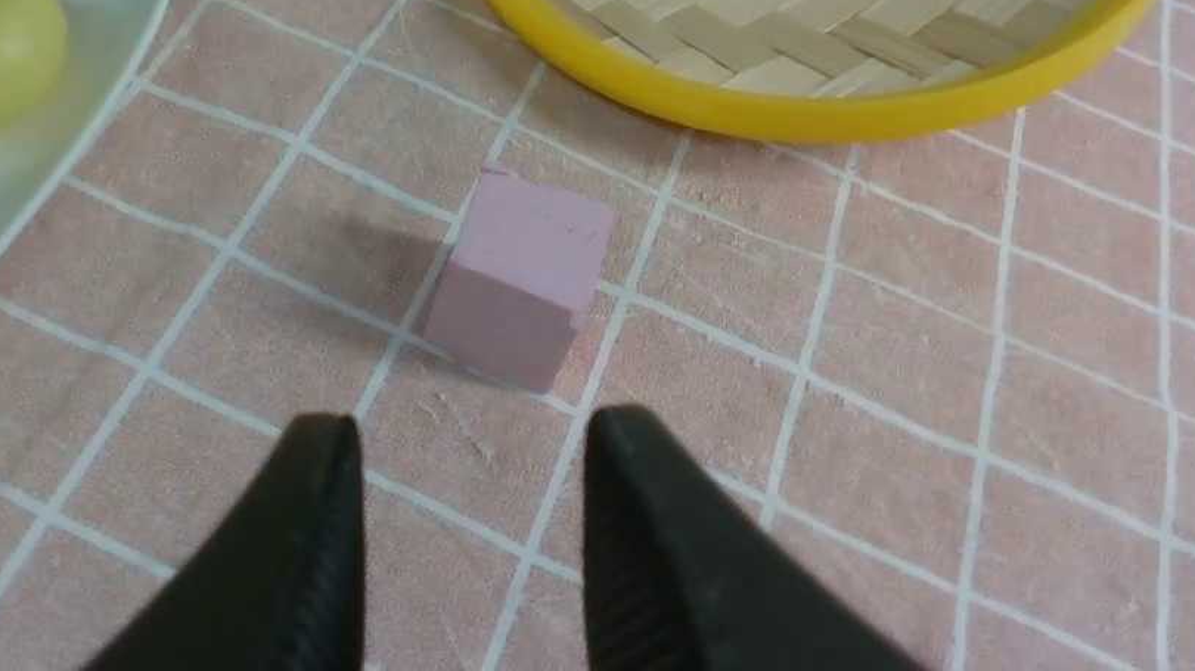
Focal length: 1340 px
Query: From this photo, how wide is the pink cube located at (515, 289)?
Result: 3.3 centimeters
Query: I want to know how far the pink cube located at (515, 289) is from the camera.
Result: 30.4 centimeters
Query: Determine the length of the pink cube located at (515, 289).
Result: 4.9 centimeters
